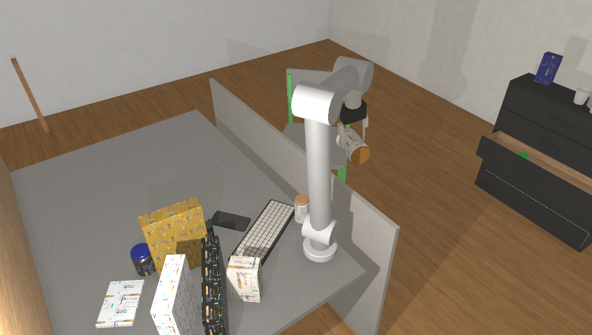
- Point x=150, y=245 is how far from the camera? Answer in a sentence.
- The depth is 1.4 metres.
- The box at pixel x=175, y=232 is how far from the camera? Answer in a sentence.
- The depth is 1.4 metres.
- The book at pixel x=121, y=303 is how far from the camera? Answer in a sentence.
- The depth is 1.4 metres.
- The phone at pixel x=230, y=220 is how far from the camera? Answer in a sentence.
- The depth is 1.7 metres.
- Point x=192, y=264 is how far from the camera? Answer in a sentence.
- The depth is 1.5 metres.
